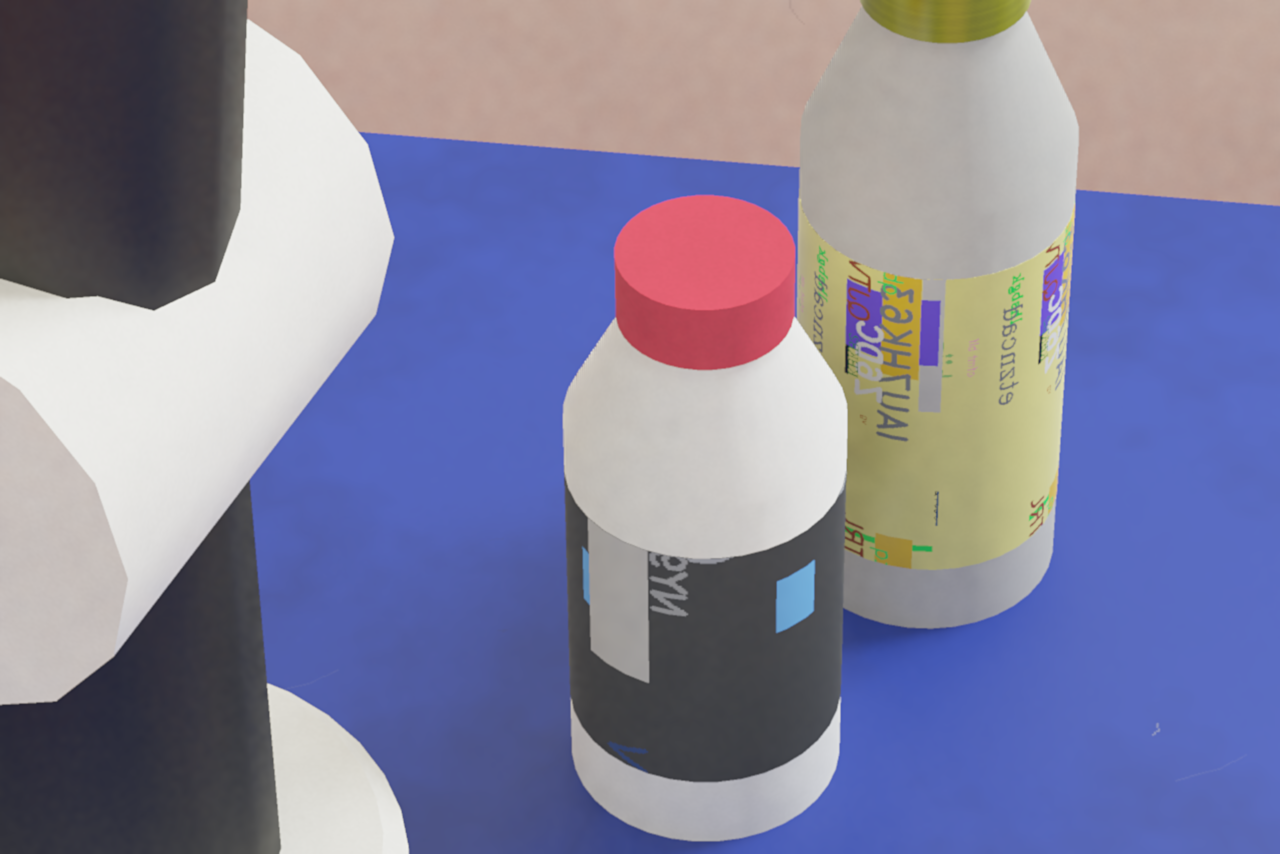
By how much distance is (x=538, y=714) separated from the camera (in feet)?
2.874

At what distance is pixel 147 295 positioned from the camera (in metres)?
0.689

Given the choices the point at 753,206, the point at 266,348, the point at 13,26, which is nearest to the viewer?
the point at 13,26

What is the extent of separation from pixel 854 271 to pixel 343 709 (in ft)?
0.415

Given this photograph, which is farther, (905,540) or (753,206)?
(905,540)

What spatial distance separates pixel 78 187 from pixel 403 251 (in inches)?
12.18

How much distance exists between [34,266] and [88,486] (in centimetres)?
3.2

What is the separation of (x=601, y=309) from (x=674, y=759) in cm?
14.9

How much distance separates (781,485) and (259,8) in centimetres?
46.2

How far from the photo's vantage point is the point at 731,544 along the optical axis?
0.805 m

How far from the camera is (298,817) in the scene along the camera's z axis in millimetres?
809

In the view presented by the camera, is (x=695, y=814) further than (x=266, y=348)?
Yes

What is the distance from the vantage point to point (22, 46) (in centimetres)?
65.0

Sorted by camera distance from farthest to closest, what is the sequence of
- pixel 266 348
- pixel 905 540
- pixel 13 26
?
pixel 905 540 → pixel 266 348 → pixel 13 26

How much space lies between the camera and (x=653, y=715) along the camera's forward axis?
83.3 centimetres

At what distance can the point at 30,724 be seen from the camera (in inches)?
29.16

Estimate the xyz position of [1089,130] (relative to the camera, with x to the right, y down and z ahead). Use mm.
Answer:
(114, -75, 1219)

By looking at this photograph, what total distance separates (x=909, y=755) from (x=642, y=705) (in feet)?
0.198

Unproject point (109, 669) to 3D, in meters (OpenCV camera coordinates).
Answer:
(-0.081, 0.037, 0.735)

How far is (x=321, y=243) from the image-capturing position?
28.50 inches

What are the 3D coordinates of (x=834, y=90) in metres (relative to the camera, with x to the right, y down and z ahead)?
(0.034, -0.059, 0.834)

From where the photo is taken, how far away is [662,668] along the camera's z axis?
82.5 centimetres
